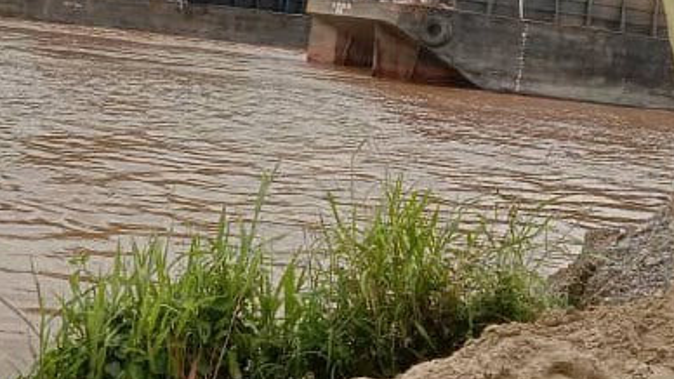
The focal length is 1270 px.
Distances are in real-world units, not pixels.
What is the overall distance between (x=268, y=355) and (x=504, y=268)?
4.39 feet

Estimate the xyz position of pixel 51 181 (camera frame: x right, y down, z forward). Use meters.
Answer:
(-2.16, -0.06, 9.51)

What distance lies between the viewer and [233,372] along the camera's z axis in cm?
490

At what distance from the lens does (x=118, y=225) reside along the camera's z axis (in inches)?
321

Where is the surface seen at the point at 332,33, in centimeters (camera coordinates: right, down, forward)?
(-11, -374, 3056)

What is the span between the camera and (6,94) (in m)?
15.1

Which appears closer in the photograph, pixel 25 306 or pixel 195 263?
pixel 195 263

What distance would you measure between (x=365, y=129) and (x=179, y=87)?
4.67 m

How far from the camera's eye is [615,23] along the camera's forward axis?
2732 centimetres

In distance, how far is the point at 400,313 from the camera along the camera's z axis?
17.9ft

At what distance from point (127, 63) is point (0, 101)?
9121 millimetres

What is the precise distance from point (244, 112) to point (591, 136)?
5493mm

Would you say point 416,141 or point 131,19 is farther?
point 131,19

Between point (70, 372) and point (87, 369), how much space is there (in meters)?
0.07

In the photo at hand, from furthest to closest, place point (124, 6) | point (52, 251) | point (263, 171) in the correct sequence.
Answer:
point (124, 6) > point (263, 171) > point (52, 251)

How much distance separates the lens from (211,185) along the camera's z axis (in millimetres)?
10009

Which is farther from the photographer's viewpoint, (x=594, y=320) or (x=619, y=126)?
(x=619, y=126)

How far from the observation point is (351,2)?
89.9 feet

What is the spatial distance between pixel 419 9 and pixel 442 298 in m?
20.2

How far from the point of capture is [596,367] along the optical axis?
14.8 ft

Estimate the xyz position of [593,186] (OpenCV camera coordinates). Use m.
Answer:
(2.45, -0.03, 12.43)

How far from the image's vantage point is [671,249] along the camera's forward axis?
6.63 metres

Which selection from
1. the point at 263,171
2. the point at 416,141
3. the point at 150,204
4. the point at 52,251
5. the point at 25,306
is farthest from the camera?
the point at 416,141
